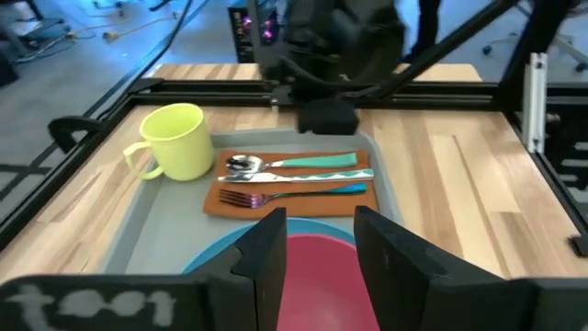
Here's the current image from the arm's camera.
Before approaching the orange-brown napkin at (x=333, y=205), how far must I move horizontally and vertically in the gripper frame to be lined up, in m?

It's 0.040m to the right and 0.128m down.

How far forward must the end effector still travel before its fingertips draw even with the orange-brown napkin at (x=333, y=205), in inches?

10.4in in the pointing direction.

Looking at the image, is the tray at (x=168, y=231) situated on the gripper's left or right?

Left for the tray at (x=168, y=231).

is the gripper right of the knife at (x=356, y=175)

No

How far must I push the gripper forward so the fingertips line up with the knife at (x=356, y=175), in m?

0.310m or so.

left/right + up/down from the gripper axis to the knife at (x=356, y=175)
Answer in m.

Move 0.076m to the right and 0.102m down.

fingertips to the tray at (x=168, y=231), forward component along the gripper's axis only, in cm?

The tray at (x=168, y=231): 24.3cm.

